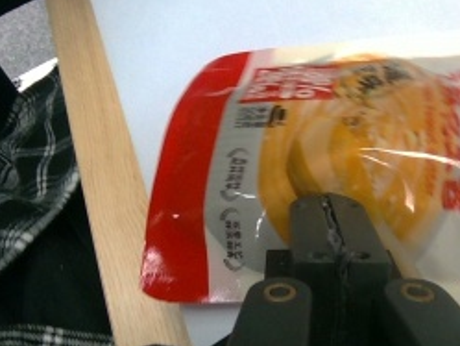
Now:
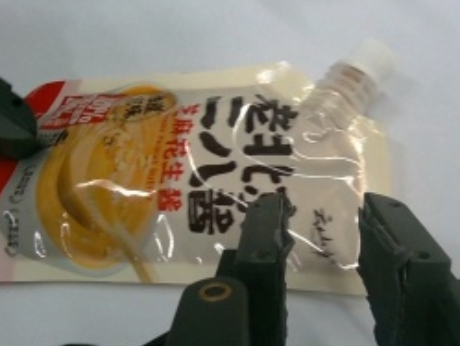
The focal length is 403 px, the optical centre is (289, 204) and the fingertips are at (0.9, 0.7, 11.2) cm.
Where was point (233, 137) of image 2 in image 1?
out of view
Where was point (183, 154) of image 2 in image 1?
out of view
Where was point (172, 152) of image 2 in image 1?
[453, 129]
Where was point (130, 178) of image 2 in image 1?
[397, 161]
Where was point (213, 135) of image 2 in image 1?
out of view
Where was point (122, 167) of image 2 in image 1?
[382, 146]
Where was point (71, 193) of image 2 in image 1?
[311, 183]
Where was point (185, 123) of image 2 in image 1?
[459, 91]
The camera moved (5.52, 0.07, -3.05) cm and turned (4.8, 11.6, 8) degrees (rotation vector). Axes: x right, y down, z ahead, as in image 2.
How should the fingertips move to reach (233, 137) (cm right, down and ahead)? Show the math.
In image 1: out of view, so can't triangulate
Depth ≈ 14.7 cm
Right of the camera = (x − centre x) × depth / focal length = (233 − 289) × 14.7 / 403 = -2.0 cm
Down from the camera = (y − centre y) × depth / focal length = (137 − 204) × 14.7 / 403 = -2.4 cm
Offset = (right, down, depth) − fingertips = (-2.0, -2.4, 14.7) − (0.9, 0.7, 11.2) = (-2.9, -3.1, 3.5) cm
Would the fingertips close on that exact spot? no
